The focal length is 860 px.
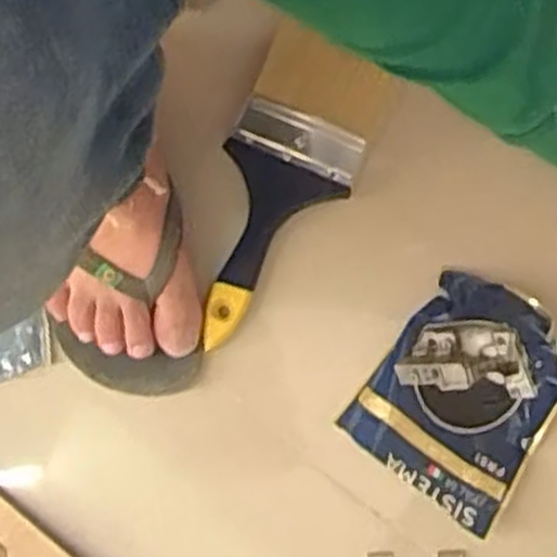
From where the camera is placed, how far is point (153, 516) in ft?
1.93

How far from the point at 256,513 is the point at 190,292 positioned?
0.16 meters

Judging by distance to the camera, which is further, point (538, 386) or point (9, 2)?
point (538, 386)

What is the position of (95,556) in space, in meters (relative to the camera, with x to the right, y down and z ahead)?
(-0.118, 0.180, 0.567)

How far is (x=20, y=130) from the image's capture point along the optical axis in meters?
0.17

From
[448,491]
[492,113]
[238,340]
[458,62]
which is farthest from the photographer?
[238,340]

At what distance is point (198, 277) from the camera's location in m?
0.59

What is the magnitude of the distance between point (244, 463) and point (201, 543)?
6.0 cm

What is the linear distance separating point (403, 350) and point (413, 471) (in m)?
0.08

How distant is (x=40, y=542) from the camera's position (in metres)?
0.56

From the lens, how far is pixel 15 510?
22.24 inches

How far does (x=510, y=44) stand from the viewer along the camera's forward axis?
0.31m

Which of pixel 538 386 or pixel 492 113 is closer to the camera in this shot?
pixel 492 113

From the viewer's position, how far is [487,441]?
0.58 m

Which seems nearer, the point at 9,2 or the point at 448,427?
the point at 9,2

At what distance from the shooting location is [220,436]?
61.3cm

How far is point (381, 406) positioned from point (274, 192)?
0.540ft

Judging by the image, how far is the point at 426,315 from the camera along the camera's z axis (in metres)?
0.58

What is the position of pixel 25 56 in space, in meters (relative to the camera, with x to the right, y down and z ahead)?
(-0.052, -0.045, 0.173)

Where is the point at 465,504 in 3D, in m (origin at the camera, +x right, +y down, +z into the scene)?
(0.122, 0.147, 0.568)

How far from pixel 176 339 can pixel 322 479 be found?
141mm

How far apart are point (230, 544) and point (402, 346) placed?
0.582 feet

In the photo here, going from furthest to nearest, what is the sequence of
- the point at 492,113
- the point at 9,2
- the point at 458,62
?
the point at 492,113 → the point at 458,62 → the point at 9,2
